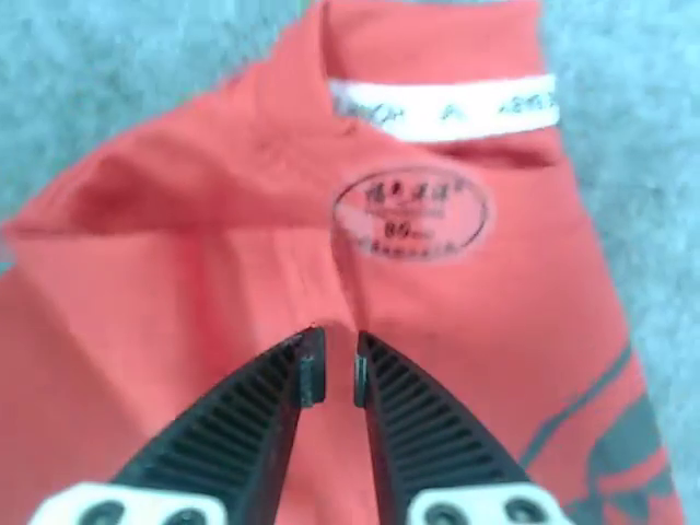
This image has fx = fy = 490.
Prompt: Let me know the depth of the white collar label located at (438, 107).
Response: 12.3 cm, roughly.

Prompt: Let me know the depth of the round neck stamp located at (410, 213).
Response: 13.0 cm, roughly.

Prompt: Let me know the depth of the spot at (639, 282).
Response: 14.8 cm, roughly.

Prompt: Let me know the depth of the spot at (166, 103).
Response: 12.3 cm, roughly.

Prompt: Let me know the depth of the spot at (674, 21).
Response: 12.9 cm, roughly.

Prompt: Let me know the depth of the spot at (623, 96).
Response: 13.3 cm, roughly.

Prompt: Tell me the distance between the camera and the spot at (68, 23).
Response: About 11.7 cm from the camera.

